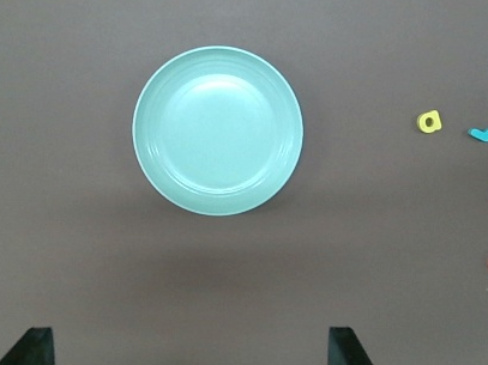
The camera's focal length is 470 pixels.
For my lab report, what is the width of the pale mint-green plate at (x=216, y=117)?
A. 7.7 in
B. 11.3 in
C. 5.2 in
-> A. 7.7 in
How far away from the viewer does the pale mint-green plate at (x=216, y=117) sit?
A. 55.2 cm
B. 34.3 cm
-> A. 55.2 cm
